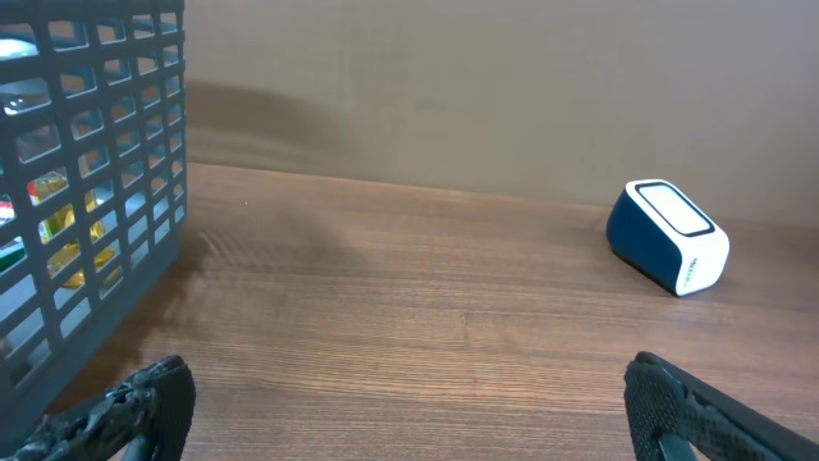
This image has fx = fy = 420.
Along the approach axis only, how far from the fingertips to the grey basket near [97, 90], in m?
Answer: 0.174 meters
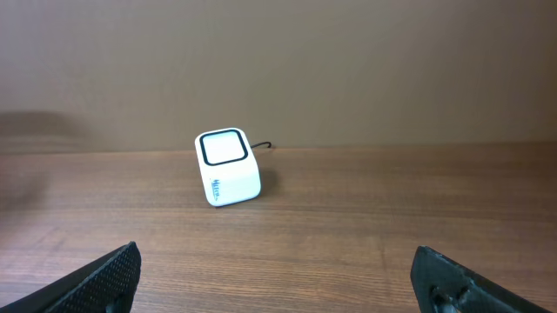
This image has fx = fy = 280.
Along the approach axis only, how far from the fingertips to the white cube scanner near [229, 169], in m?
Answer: 0.318 meters
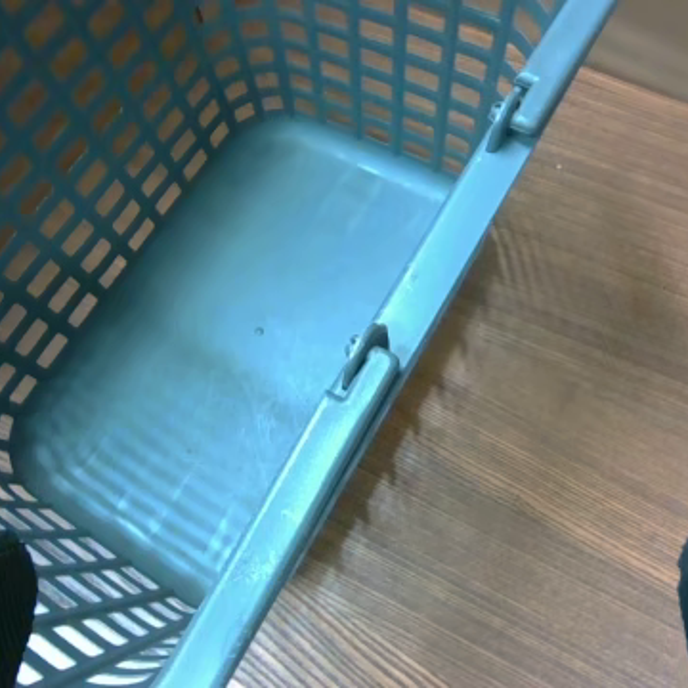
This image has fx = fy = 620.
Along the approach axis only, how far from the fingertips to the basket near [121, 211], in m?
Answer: 0.374 meters
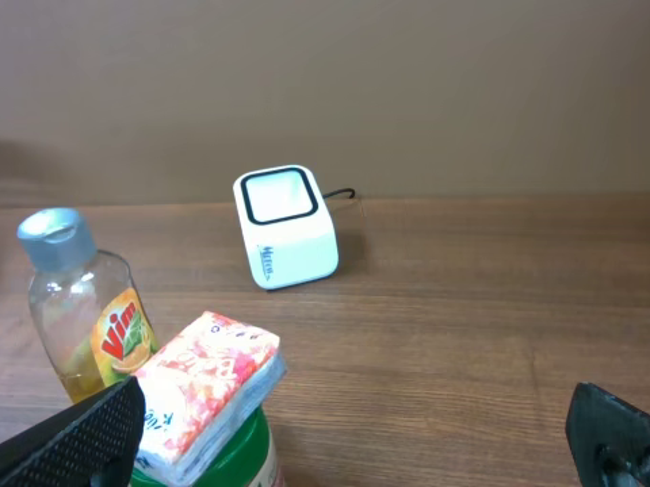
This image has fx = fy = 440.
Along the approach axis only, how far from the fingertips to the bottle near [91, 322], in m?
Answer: 0.128 meters
